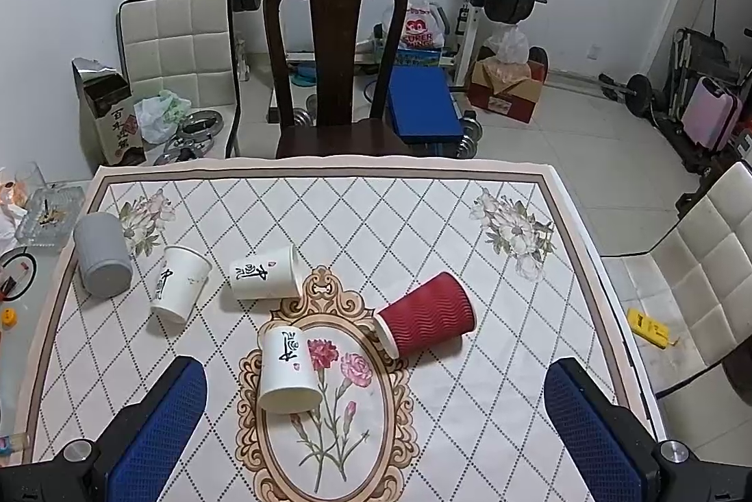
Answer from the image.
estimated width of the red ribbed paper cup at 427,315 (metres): 0.07
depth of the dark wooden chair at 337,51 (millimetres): 1185
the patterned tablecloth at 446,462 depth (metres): 0.45
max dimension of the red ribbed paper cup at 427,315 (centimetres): 12
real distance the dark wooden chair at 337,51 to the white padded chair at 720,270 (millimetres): 1263
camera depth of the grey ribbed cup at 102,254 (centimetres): 50
